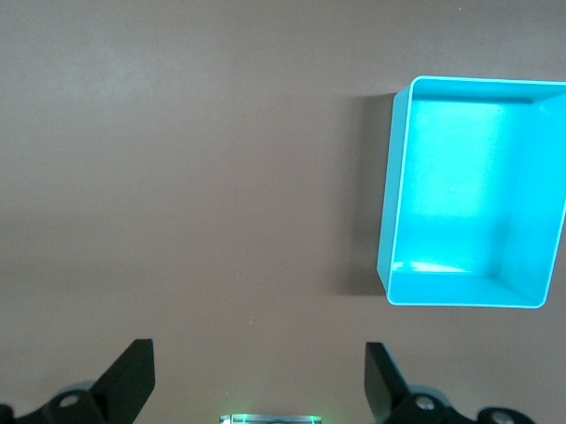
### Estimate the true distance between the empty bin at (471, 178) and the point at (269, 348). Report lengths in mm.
463 mm

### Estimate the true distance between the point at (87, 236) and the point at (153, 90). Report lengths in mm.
270 mm

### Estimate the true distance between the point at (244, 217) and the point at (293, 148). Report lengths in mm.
140 mm

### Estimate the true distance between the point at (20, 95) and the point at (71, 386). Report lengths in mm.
528 mm

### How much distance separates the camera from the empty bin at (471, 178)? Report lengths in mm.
596 mm

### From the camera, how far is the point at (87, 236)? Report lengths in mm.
614 mm

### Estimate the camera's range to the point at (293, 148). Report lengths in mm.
583 mm

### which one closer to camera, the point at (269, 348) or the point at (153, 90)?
the point at (153, 90)

